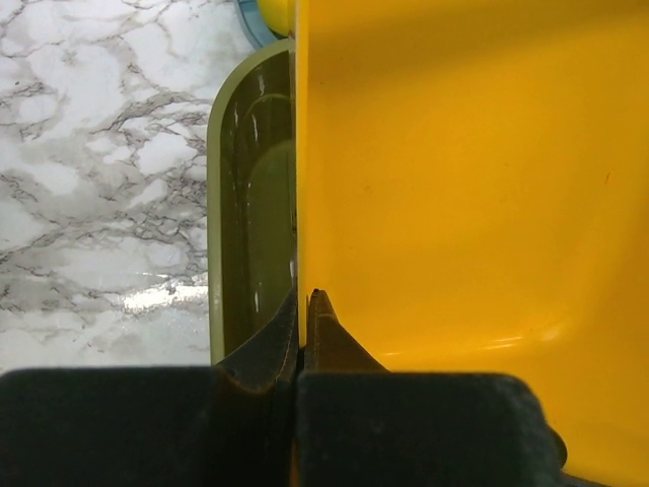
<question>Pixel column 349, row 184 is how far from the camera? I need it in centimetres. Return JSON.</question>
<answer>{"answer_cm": 21.0}</answer>
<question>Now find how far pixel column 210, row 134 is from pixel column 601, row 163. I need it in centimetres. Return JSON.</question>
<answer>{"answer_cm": 22.7}</answer>
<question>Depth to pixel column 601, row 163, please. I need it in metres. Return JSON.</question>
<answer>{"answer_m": 0.222}</answer>
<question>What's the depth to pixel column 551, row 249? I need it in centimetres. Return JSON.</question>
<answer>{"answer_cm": 24.5}</answer>
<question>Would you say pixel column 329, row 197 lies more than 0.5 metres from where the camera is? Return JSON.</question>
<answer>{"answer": false}</answer>
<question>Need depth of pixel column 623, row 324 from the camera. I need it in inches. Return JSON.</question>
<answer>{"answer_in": 9.4}</answer>
